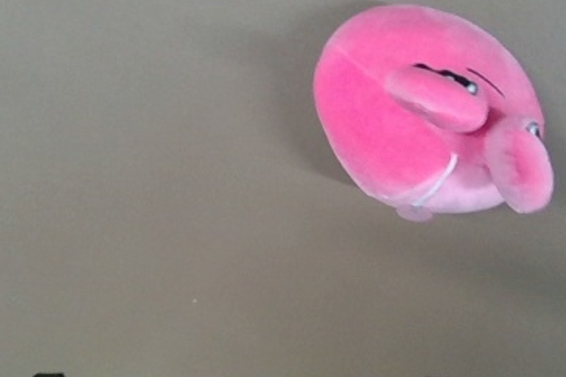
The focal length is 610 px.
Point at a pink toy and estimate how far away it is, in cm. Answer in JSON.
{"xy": [429, 111], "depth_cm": 36.3}
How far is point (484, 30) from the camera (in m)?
0.46
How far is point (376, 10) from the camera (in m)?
0.46
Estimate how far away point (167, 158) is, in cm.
57.7
